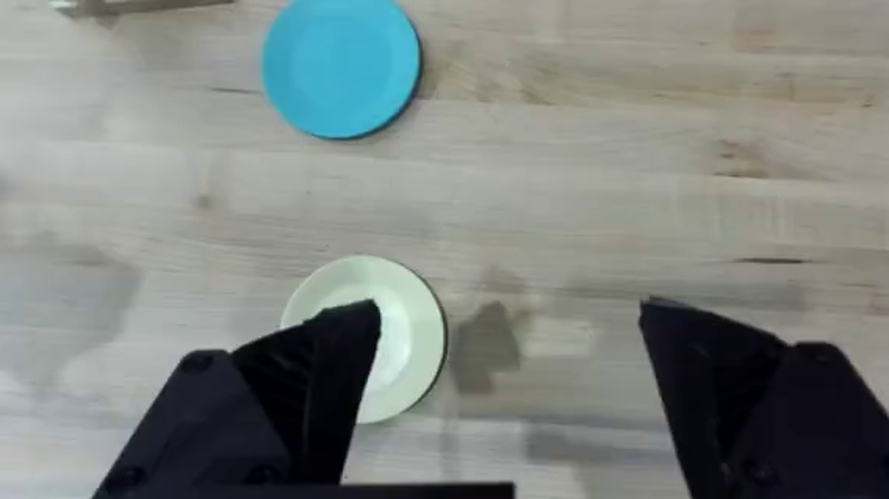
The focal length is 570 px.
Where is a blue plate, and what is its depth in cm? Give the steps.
Location: (340, 49)
Edge pixels: (263, 69), (418, 69)
Span in pixels = 418 - 263 = 155 px
Actual span ~ 11.3 cm
Depth = focal length * actual span / span in pixels = 570 * 11.3 / 155 = 41.6 cm
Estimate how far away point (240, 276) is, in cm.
40.8
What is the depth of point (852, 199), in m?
0.396
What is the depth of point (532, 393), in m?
0.394
